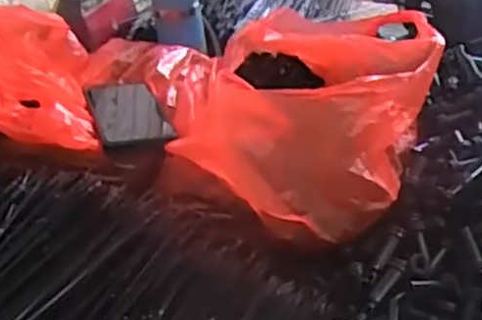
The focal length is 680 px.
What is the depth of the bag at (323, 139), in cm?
71.5
